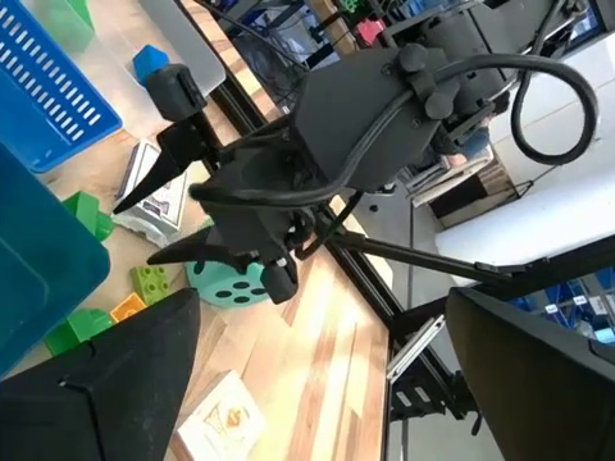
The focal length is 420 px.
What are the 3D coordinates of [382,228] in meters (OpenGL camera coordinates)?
(0.623, 0.015, -3.507)

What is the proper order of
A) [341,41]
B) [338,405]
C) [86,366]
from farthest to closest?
[341,41] > [338,405] > [86,366]

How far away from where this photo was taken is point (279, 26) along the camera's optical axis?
2.751 metres

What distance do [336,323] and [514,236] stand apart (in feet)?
14.114

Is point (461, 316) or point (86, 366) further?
point (461, 316)

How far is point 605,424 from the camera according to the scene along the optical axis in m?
0.062

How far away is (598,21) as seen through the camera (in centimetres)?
409.3

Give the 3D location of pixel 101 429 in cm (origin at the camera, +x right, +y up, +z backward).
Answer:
(-3.1, -3.0, -6.0)

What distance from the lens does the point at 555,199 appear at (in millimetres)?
4220

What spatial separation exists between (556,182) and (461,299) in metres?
4.853

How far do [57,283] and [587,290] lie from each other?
16.832 ft

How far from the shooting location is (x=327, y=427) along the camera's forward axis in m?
0.518

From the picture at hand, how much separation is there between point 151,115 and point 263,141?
0.228m

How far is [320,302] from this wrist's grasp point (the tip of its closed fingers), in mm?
536

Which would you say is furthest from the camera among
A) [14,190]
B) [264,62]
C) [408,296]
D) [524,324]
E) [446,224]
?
[446,224]

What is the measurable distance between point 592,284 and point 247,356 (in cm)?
493.1

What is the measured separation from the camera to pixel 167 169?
27.8cm

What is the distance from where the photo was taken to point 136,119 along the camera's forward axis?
17.27 inches

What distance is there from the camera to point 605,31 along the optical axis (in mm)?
4100

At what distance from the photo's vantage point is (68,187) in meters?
0.361

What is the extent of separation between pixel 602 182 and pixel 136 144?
4.657 metres

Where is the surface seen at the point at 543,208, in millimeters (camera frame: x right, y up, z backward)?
(2390, 226, -4271)

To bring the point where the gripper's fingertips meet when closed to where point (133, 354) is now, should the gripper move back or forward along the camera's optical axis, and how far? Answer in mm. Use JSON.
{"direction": "back", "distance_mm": 41}

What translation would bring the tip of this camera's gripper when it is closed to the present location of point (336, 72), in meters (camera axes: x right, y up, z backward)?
(0.007, 0.093, -0.083)

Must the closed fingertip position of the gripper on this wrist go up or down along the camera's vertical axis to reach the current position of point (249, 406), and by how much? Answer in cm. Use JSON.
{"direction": "down", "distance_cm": 15.3}

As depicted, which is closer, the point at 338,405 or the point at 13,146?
the point at 13,146

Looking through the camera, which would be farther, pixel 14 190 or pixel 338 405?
pixel 338 405
